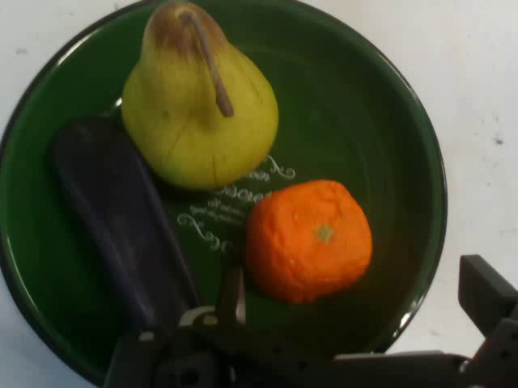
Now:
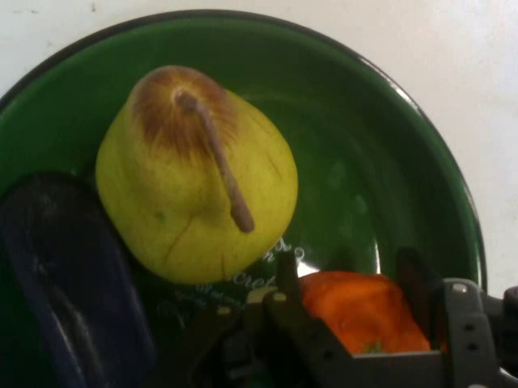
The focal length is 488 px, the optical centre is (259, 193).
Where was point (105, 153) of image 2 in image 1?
[127, 82]
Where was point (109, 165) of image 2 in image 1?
[130, 88]
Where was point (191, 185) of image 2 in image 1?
[189, 83]
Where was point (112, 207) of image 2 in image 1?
[130, 122]
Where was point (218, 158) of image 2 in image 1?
[207, 57]
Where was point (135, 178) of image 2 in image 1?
[148, 84]
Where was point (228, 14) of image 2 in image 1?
out of view
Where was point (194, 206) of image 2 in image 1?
[191, 104]
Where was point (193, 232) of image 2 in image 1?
[191, 130]
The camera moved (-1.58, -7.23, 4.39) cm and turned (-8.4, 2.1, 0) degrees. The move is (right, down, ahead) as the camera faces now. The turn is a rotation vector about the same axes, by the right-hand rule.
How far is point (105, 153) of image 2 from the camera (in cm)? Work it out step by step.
In image 1: (127, 82)
Lens distortion: small
Without the rotation = (127, 82) rotated by (8.4, -2.1, 0) degrees = (101, 2)
Disparity in y = 2 − 153 = -151 px
Pixels from centre = 2 − 193 = -191 px
Depth = (focal length × move down − pixels from centre × move ahead) ÷ disparity = (488 × (-7.23) − (-191) × 4.39) ÷ (-151) = (-3528.24 − (-838.49)) ÷ (-151) = -2689.75 ÷ (-151) = 17.8 cm
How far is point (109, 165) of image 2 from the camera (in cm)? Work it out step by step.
In image 1: (130, 88)
Lens distortion: small
Without the rotation = (130, 88) rotated by (8.4, -2.1, 0) degrees = (104, 9)
Disparity in y = 9 − 165 = -156 px
Pixels from centre = 9 − 193 = -184 px
Depth = (focal length × move down − pixels from centre × move ahead) ÷ disparity = (488 × (-7.23) − (-184) × 4.39) ÷ (-156) = (-3528.24 − (-807.76)) ÷ (-156) = -2720.48 ÷ (-156) = 17.4 cm
